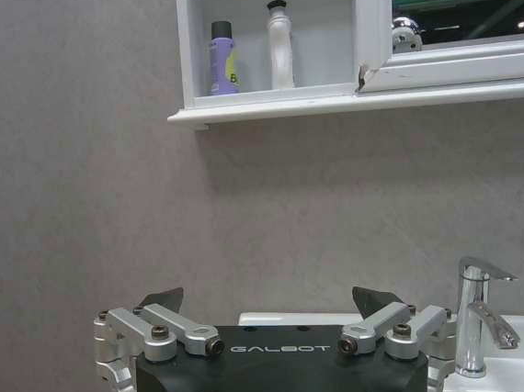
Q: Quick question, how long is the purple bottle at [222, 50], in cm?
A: 11.7 cm
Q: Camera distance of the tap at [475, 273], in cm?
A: 54.3 cm
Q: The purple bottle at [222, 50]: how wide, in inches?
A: 1.6 in
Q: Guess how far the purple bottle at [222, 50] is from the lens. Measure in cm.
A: 59.0 cm
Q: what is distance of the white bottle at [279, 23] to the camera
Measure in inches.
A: 23.0 in
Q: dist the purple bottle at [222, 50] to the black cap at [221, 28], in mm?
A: 36 mm
